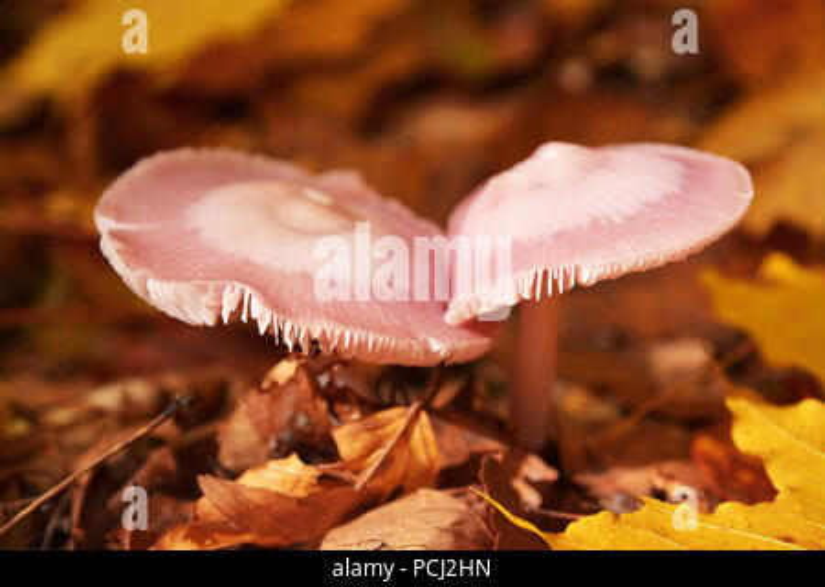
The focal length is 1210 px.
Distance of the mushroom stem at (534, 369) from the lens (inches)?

6.7

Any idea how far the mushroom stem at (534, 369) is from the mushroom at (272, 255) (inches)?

1.7

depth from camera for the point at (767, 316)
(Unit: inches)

7.4

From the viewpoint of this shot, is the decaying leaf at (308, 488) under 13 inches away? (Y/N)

Y

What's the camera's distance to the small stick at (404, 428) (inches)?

6.1

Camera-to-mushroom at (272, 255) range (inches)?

5.9

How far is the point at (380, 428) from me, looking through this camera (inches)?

6.0

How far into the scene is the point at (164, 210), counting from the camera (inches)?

6.3

